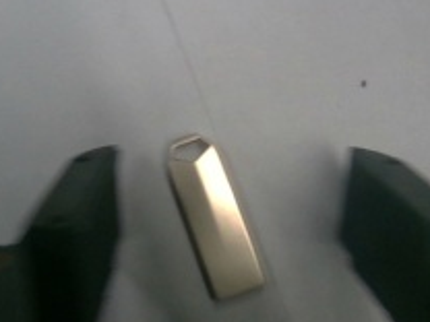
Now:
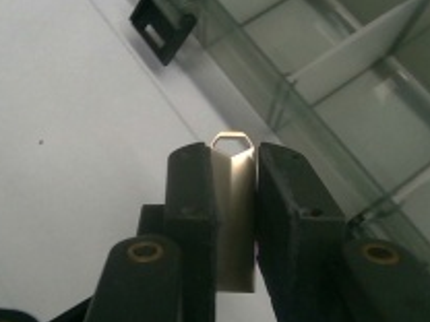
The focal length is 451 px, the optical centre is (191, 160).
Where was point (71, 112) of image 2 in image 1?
[415, 44]
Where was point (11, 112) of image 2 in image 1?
[316, 19]
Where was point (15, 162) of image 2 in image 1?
[316, 106]
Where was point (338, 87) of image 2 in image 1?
out of view
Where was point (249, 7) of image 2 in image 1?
out of view
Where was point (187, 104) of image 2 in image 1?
out of view
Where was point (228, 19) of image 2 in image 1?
out of view
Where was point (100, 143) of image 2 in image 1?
out of view
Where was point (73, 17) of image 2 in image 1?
out of view
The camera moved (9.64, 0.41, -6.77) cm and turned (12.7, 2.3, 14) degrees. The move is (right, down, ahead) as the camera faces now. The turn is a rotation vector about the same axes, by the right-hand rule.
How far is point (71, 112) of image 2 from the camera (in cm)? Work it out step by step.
Same point in image 1: (415, 44)
Lens distortion: small
Corrected for the turn = (415, 44) rotated by (-12.7, -2.3, -14) degrees = (363, 101)
Shift in x = 363 − 71 = 292 px
Pixels from centre = 363 − 191 = 172 px
Depth = (focal length × move right − pixels from centre × move ahead) ÷ shift = (451 × 9.64 − 172 × (-6.77)) ÷ 292 = (4347.64 − (-1164.44)) ÷ 292 = 5512.08 ÷ 292 = 18.9 cm
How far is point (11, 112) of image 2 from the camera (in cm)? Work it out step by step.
Same point in image 1: (316, 19)
Lens distortion: small
Corrected for the turn = (316, 19) rotated by (-12.7, -2.3, -14) degrees = (268, 101)
Shift in x = 268 − 11 = 257 px
Pixels from centre = 268 − 191 = 77 px
Depth = (focal length × move right − pixels from centre × move ahead) ÷ shift = (451 × 9.64 − 77 × (-6.77)) ÷ 257 = (4347.64 − (-521.29)) ÷ 257 = 4868.93 ÷ 257 = 18.9 cm
